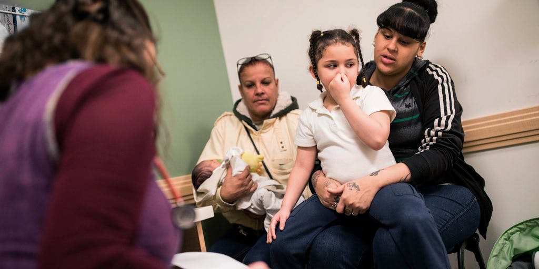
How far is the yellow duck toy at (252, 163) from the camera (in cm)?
181.6
